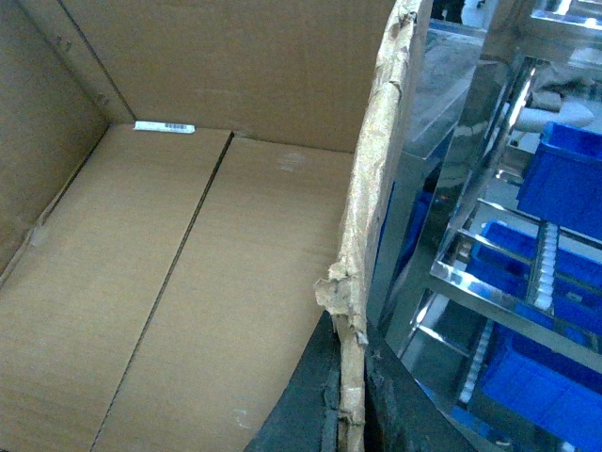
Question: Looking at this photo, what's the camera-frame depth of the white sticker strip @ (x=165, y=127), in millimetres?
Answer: 379 millimetres.

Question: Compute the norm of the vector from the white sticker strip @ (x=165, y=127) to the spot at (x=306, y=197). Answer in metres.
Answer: 0.170 metres.

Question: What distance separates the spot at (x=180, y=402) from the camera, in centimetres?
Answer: 25.3 centimetres.

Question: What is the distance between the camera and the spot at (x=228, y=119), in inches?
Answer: 13.8 inches.

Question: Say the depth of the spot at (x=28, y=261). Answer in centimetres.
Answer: 31.9 centimetres.

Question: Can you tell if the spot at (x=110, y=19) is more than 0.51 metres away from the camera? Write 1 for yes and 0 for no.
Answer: 0

